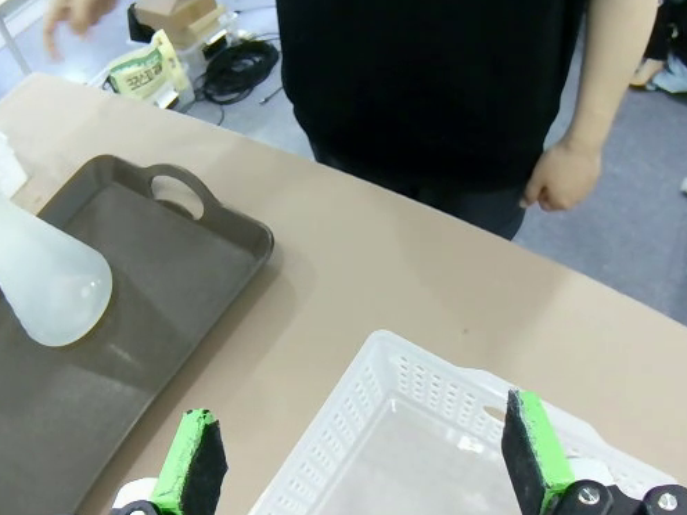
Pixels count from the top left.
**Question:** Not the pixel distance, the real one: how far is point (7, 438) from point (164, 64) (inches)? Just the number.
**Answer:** 69

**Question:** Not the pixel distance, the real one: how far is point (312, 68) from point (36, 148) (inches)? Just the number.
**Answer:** 16

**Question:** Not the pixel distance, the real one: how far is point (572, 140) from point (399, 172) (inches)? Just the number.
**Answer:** 8

